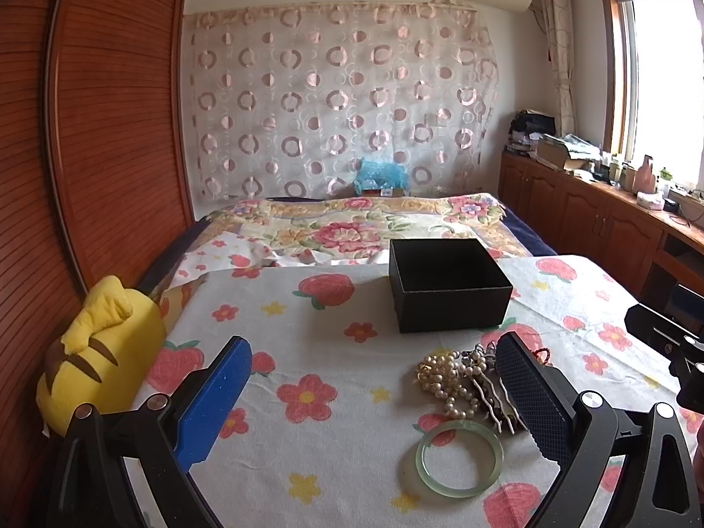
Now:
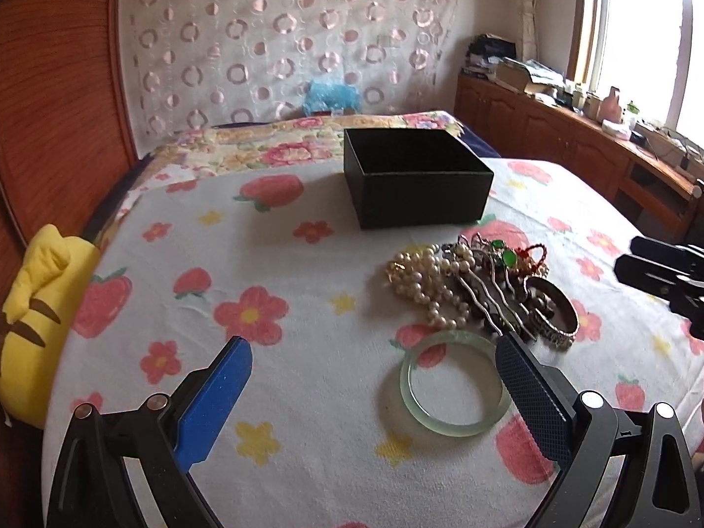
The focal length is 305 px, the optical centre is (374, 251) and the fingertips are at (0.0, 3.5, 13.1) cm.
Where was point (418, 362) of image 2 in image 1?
[432, 442]
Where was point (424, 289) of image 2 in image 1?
[443, 387]
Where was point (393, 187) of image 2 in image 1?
[426, 304]
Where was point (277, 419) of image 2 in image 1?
[321, 473]
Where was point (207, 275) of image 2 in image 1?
[271, 359]
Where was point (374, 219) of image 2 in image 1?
[411, 325]
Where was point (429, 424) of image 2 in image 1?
[434, 487]
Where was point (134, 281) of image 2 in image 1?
[205, 354]
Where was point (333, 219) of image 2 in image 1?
[378, 321]
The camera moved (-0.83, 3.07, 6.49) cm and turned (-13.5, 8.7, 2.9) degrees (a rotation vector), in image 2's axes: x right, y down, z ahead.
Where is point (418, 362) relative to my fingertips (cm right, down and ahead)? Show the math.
Match in image 1: (432, 442)
Lens distortion: too large to triangulate
Depth by eye ≈ 18.0 cm
Right of the camera ≈ 2.7 cm
Down from the camera ≈ 7.0 cm
From the fingertips = (right, down, depth) - fingertips = (2.7, 7.0, 18.0) - (0.0, 3.5, 13.1) = (2.7, 3.5, 4.9) cm
Between the fingers? no
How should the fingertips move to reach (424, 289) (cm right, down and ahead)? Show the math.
Match in image 1: (443, 387)
Lens distortion: too large to triangulate
Depth by eye ≈ 21.5 cm
Right of the camera = (x - centre x) * depth / focal length = (424 - 374) * 21.5 / 305 = 3.5 cm
Down from the camera = (y - centre y) * depth / focal length = (289 - 251) * 21.5 / 305 = 2.7 cm
From the fingertips = (right, down, depth) - fingertips = (3.5, 2.7, 21.5) - (0.0, 3.5, 13.1) = (3.5, -0.8, 8.4) cm
Between the fingers? no
